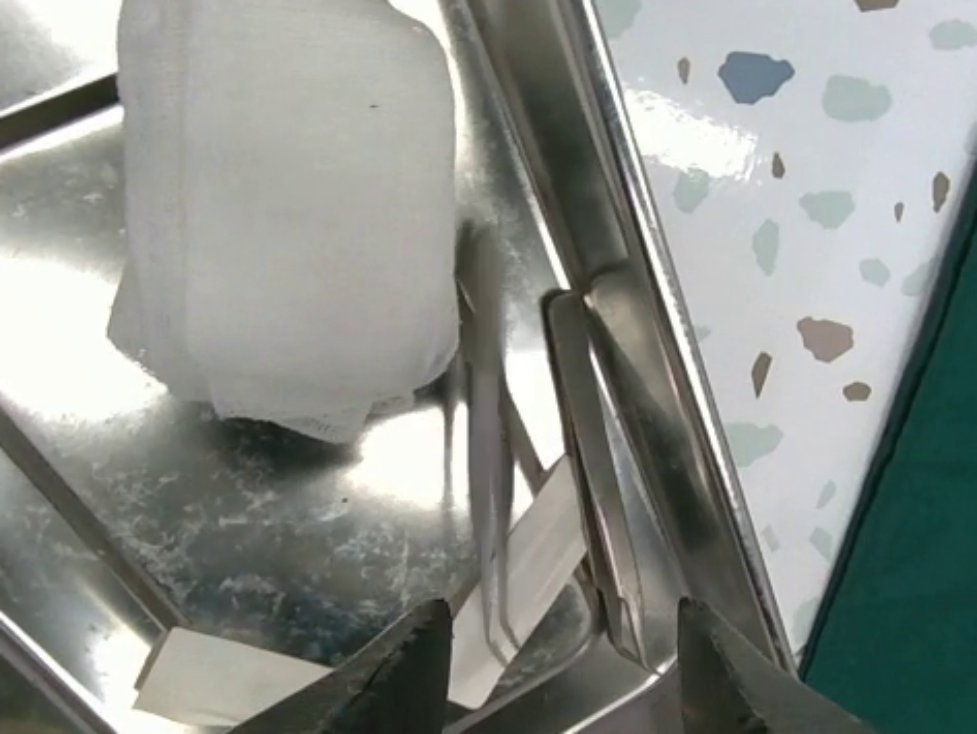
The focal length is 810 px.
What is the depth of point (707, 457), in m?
0.17
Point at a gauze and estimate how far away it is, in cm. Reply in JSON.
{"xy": [277, 203], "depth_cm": 13.7}
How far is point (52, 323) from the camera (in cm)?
15.0
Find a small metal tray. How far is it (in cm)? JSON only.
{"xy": [649, 416], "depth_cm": 19.2}
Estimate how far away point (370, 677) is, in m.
0.10
